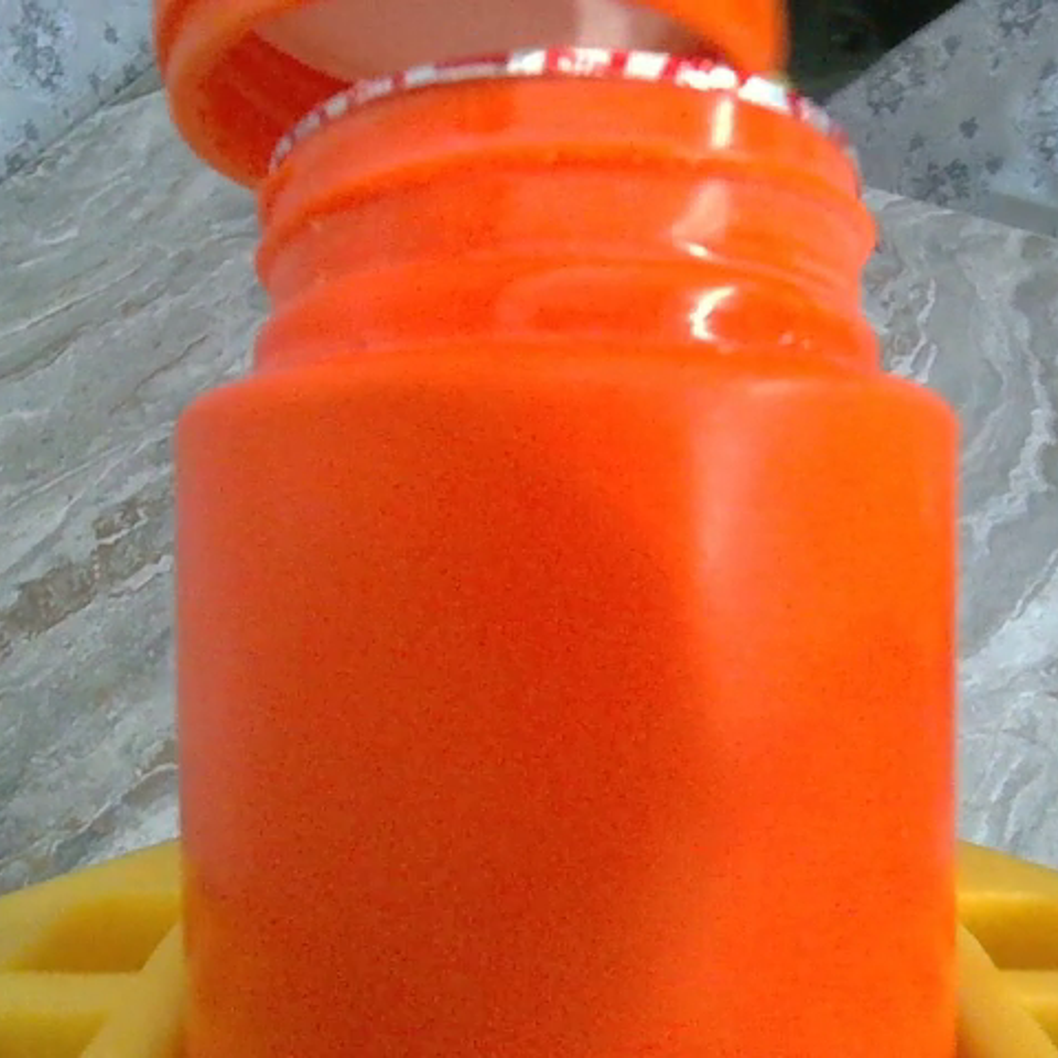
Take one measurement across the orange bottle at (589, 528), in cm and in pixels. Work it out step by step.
Actual span ≈ 5.1 cm
Opposite edges: (179, 528), (953, 528)
Apparent span = 953 − 179 = 774 px
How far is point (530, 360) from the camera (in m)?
0.046
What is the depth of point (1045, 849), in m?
0.321
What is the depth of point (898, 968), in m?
0.052
